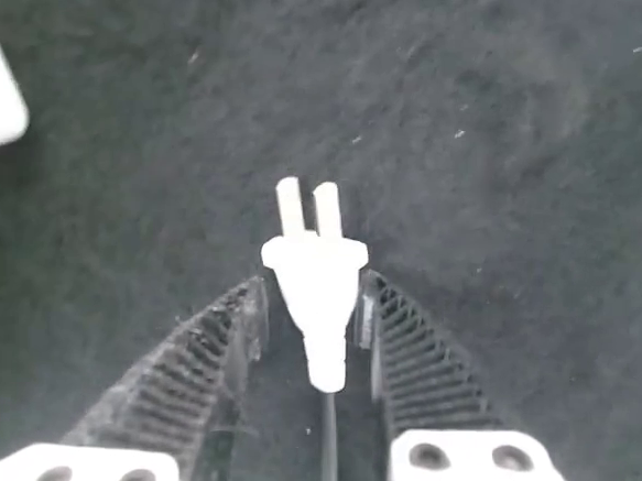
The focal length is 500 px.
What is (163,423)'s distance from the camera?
8.3 cm

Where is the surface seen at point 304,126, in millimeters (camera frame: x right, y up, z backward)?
(-4, 27, -118)

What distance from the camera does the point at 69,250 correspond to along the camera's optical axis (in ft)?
0.395

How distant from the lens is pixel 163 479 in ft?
0.232

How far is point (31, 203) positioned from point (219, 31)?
0.060 m

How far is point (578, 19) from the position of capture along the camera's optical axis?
0.387 feet

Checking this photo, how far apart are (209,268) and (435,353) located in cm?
5.8

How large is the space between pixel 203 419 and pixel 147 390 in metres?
0.012

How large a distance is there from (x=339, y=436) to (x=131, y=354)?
59 mm

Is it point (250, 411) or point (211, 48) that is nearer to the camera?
point (211, 48)

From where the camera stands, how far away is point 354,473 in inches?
5.53

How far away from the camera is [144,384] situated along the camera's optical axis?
8.9cm

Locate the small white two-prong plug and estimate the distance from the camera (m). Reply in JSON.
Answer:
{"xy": [314, 263], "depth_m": 0.117}

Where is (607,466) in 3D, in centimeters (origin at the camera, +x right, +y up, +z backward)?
(8.2, -6.5, -14.7)

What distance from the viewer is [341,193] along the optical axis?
0.123m

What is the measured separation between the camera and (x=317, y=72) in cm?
11.5
